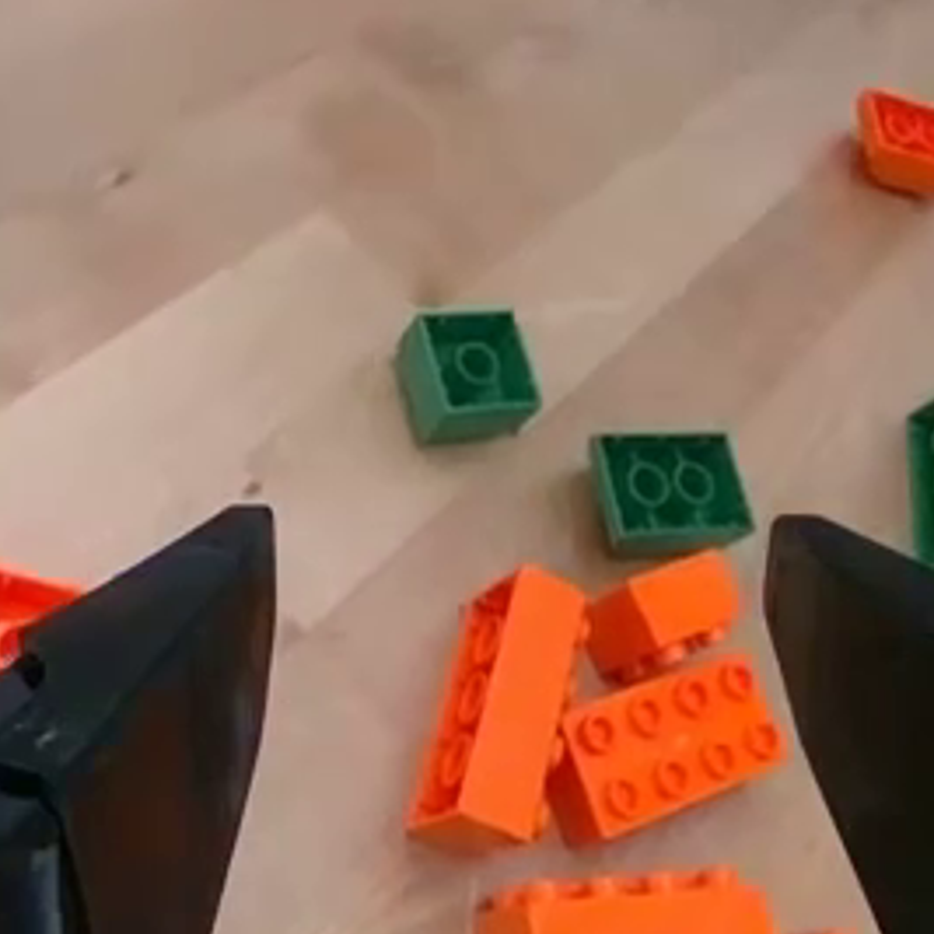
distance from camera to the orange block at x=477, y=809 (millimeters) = 258
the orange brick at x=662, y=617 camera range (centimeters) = 30
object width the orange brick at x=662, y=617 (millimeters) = 24
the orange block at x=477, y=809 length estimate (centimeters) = 7
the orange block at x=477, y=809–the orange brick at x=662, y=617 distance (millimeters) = 74
